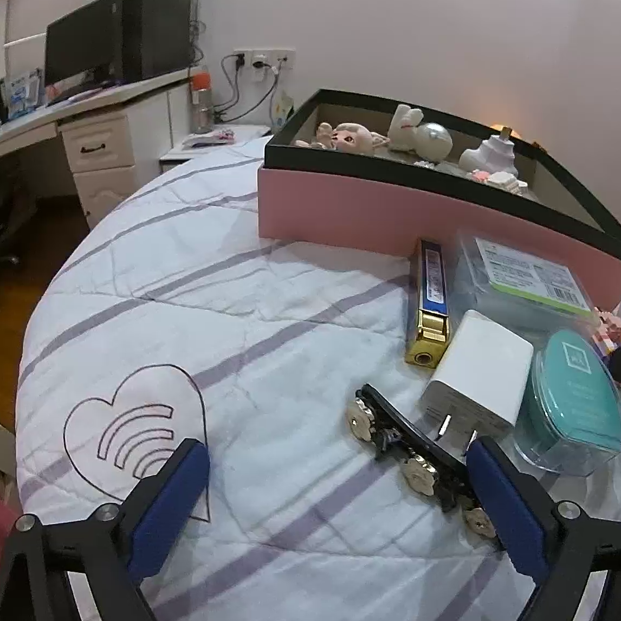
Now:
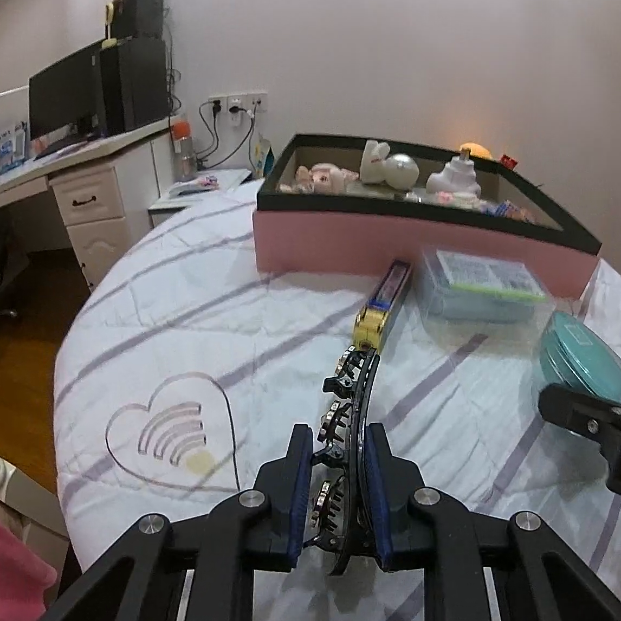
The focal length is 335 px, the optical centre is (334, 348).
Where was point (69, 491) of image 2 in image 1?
[26, 491]
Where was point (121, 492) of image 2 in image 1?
[77, 502]
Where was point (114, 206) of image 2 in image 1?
[123, 155]
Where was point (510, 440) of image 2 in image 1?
hidden
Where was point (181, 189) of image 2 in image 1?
[195, 141]
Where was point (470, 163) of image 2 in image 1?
[510, 144]
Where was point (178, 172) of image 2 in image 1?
[194, 123]
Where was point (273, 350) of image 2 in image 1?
[266, 341]
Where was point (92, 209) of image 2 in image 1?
[101, 157]
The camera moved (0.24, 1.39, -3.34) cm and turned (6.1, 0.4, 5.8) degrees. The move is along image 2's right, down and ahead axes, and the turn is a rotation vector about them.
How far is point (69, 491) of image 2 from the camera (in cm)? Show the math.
Match in image 1: (26, 491)
Lens distortion: too large to triangulate
Depth by eye ≈ 10.9 cm
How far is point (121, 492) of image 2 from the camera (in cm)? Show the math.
Match in image 1: (77, 502)
Lens distortion: too large to triangulate
Depth by eye ≈ 11.1 cm
